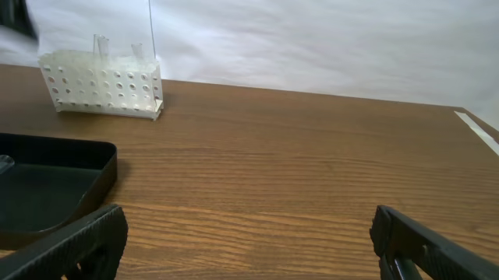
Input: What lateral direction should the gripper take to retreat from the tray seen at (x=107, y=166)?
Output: right
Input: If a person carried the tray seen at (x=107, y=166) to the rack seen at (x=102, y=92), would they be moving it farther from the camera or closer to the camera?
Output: farther
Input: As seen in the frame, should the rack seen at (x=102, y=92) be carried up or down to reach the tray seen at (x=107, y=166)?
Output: down
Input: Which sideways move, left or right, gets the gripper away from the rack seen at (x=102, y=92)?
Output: right
